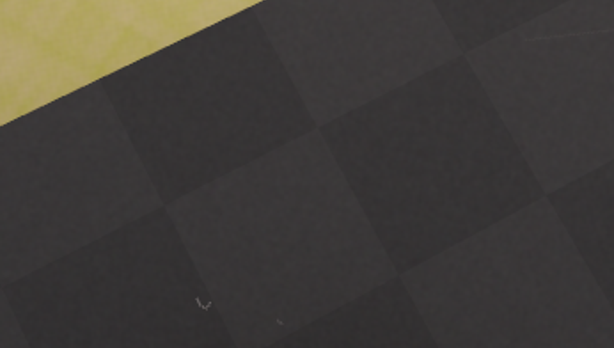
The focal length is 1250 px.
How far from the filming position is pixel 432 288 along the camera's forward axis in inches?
11.44

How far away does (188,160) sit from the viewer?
298 millimetres

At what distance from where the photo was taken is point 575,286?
290mm

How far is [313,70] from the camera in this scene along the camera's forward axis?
0.996ft
